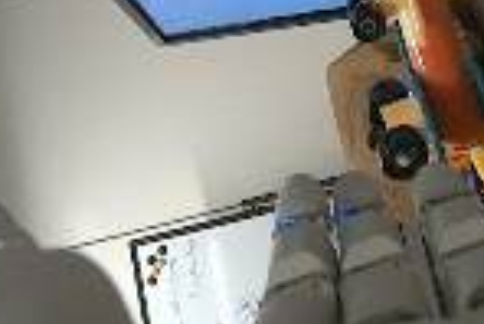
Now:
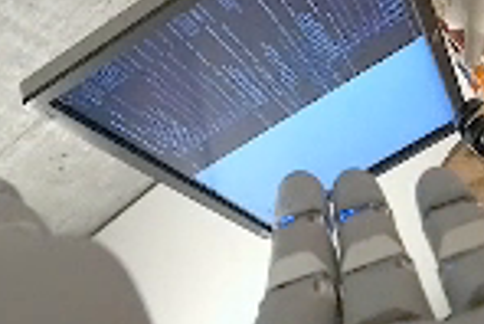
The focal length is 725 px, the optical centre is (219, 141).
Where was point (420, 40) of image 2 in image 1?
out of view
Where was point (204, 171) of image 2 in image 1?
out of view
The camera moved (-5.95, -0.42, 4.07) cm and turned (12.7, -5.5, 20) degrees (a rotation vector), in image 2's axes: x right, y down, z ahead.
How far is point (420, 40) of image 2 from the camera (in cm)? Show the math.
In image 1: out of view, so can't triangulate
Estimated depth: about 84.9 cm
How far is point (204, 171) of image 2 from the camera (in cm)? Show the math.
In image 1: out of view, so can't triangulate
Estimated depth: about 91.7 cm
